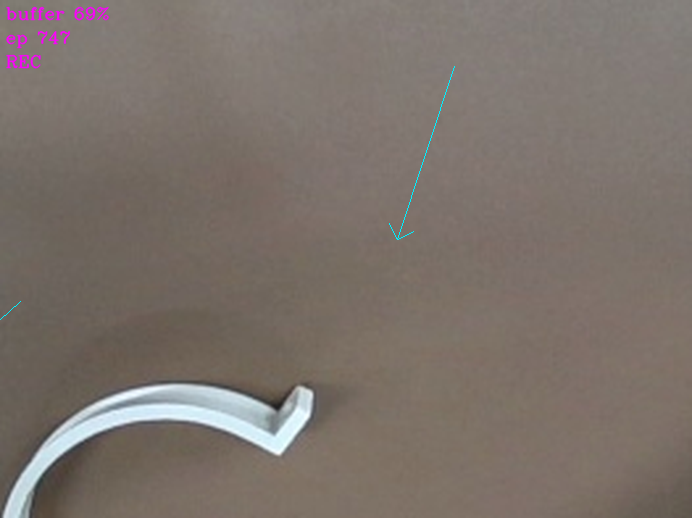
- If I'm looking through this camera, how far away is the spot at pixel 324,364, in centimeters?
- approx. 45.4 centimeters
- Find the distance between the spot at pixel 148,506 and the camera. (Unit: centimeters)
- approx. 46.6 centimeters
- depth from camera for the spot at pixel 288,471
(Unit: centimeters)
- approx. 46.6 centimeters
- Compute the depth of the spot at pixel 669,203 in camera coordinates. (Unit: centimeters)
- approx. 44.6 centimeters
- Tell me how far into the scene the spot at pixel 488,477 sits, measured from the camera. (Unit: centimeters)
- approx. 47.1 centimeters
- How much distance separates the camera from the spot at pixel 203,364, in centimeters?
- approx. 45.2 centimeters
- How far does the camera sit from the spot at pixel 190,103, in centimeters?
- approx. 42.6 centimeters
